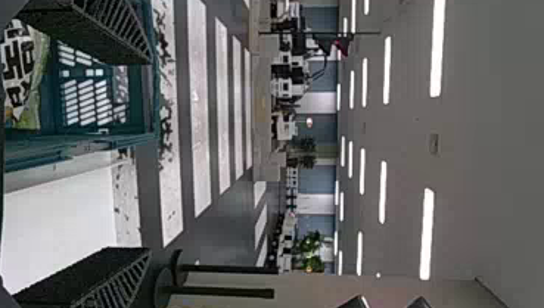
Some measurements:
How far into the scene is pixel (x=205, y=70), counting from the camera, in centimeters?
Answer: 353.6 cm.
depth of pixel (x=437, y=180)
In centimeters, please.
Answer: 380.7 cm.
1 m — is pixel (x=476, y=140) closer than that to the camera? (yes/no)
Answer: No.
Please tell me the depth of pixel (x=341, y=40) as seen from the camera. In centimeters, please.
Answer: 611.5 cm.
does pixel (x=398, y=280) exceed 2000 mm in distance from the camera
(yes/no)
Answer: Yes.
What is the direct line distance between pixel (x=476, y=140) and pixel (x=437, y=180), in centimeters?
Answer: 98.0 cm.
